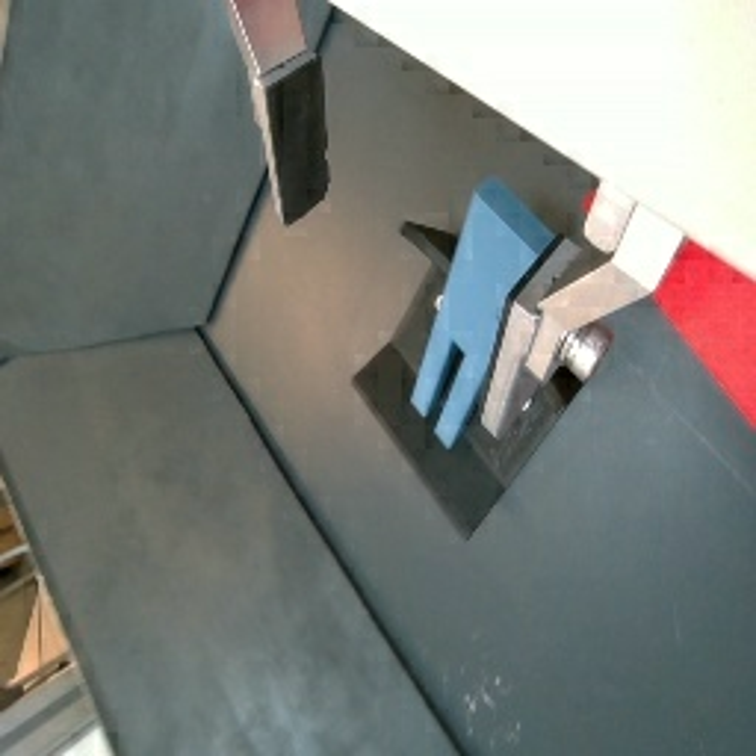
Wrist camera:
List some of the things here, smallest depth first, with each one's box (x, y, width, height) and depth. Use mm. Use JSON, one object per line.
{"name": "red object", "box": [656, 242, 100, 186], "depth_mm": 217}
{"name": "blue plastic block", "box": [410, 180, 145, 269], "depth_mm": 217}

